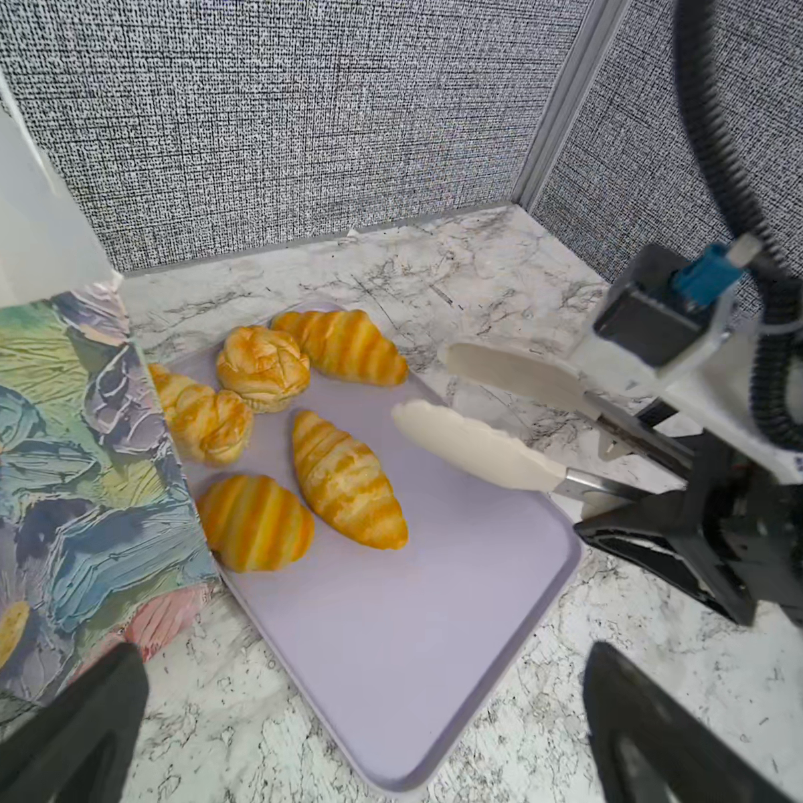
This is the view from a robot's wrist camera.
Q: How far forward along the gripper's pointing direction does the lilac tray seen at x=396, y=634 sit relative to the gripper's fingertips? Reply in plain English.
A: Counting only the direction the gripper points, the lilac tray seen at x=396, y=634 is ahead of the jaw tips by 172 mm.
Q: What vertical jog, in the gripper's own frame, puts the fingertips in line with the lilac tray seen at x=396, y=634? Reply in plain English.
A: The up/down offset of the lilac tray seen at x=396, y=634 from the tool axis, in the gripper's own frame, is 206 mm down.
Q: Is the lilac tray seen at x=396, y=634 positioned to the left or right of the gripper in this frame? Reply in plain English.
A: The side of the gripper that the lilac tray seen at x=396, y=634 is on is the right.
